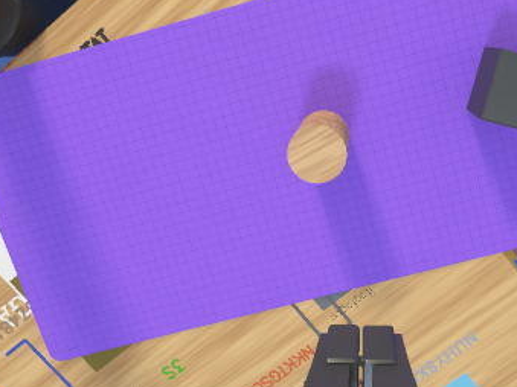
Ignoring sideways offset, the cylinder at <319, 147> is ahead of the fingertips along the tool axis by 28 centimeters.
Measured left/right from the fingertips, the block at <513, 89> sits 10 centimeters right.
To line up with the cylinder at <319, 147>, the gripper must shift left.
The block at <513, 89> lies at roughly 43 centimeters from the camera.
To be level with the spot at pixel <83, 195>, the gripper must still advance 36 centimeters.
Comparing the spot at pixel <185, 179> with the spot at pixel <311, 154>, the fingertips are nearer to the spot at pixel <311, 154>.
